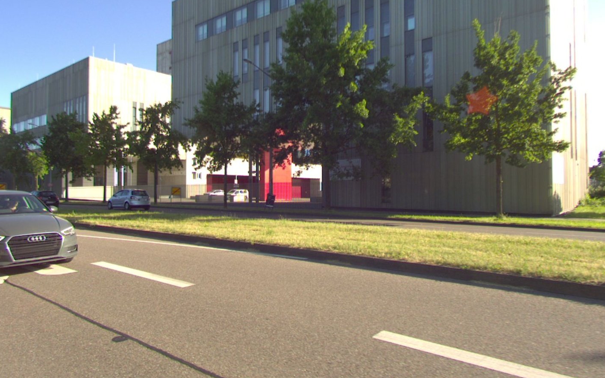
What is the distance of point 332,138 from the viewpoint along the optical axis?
24.2 meters

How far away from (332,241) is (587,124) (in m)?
38.5

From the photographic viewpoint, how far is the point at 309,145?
28.0 meters

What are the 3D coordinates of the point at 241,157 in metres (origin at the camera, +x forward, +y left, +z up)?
(30.90, 4.51, 2.22)

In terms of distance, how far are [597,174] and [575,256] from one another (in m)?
47.6

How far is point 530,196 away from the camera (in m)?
26.2

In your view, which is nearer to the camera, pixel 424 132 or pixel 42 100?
pixel 424 132

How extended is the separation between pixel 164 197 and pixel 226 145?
2093 centimetres

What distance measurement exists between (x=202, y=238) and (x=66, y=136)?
4938 centimetres

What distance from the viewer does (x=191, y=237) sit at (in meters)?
10.9

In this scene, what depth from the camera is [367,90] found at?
80.9 ft

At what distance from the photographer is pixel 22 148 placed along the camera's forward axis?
64.6 m

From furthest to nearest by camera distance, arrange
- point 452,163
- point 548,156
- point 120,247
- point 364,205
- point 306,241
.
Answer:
point 364,205, point 452,163, point 548,156, point 120,247, point 306,241

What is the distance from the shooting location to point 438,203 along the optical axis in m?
29.7

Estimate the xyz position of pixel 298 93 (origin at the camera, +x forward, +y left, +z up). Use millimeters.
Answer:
(24519, 232, 5360)

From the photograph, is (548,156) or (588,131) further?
(588,131)

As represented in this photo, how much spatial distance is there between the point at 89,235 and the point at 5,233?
541 cm

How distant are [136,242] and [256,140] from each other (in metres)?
20.7

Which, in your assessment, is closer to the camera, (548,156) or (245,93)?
(548,156)

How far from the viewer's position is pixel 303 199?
36986 millimetres

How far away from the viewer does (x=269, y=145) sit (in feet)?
94.6

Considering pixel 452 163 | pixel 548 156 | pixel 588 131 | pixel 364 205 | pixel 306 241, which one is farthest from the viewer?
pixel 588 131

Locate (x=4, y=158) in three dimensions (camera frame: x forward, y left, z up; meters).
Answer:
(67.97, 49.60, 4.89)
